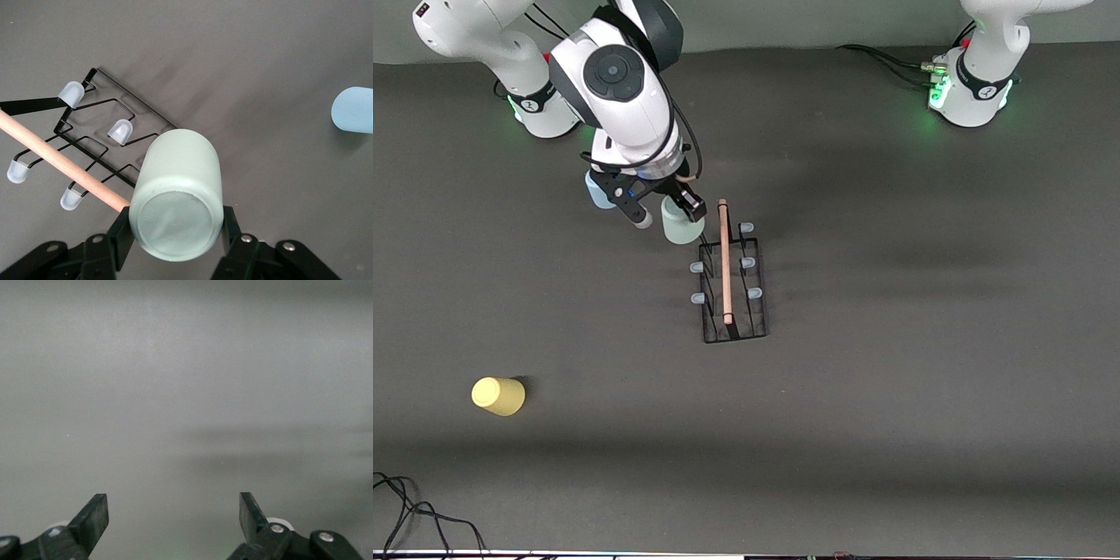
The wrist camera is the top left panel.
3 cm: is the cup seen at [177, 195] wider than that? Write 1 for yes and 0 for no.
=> 1
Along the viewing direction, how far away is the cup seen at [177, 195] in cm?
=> 12
